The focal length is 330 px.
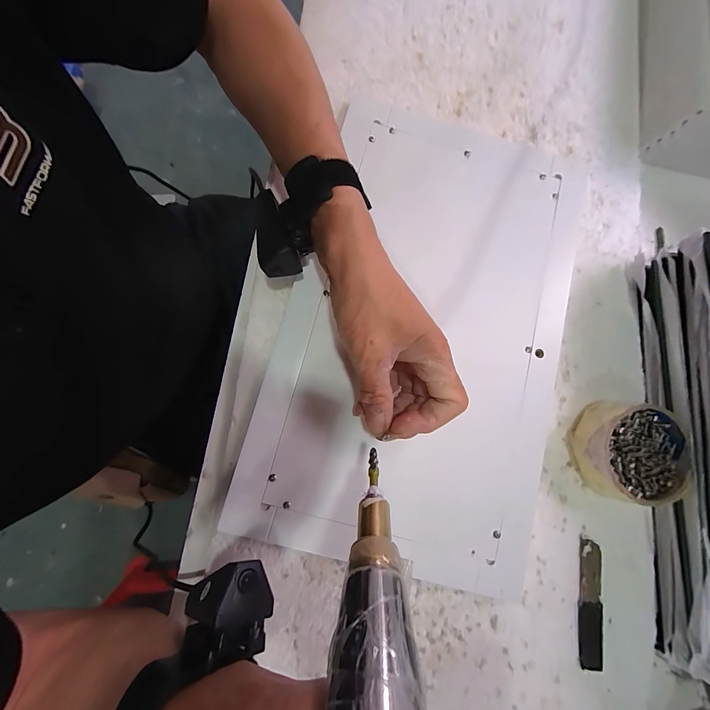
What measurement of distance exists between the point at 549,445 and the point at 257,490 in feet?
0.874

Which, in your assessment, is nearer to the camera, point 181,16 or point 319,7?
point 181,16

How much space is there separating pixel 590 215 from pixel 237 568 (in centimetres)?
45.2

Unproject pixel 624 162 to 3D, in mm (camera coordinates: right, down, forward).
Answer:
(299, -213, 361)

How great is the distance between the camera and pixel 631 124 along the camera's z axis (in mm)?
370

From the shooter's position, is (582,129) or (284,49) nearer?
(284,49)

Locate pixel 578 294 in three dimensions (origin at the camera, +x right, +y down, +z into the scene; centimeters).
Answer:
(22.9, -6.2, 33.3)

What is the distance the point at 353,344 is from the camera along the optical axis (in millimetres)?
217

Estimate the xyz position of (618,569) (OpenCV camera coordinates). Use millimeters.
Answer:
(235, 191, 290)

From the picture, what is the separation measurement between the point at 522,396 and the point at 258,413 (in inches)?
9.48

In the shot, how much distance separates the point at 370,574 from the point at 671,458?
1.011 ft

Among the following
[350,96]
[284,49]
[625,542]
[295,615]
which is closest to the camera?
[284,49]

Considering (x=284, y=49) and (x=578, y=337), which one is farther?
(x=578, y=337)

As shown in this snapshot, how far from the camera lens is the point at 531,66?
372 millimetres

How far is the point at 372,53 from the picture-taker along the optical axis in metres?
0.359

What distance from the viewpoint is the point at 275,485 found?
267 mm

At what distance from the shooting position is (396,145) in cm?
33.7

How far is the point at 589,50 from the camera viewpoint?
0.383 meters

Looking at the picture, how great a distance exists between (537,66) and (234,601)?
22.54 inches

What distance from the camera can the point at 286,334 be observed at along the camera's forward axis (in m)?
0.302

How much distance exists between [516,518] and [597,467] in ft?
0.263

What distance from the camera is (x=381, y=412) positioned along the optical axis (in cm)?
23.4

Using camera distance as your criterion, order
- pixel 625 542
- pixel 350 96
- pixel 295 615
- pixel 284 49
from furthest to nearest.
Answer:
1. pixel 350 96
2. pixel 625 542
3. pixel 295 615
4. pixel 284 49
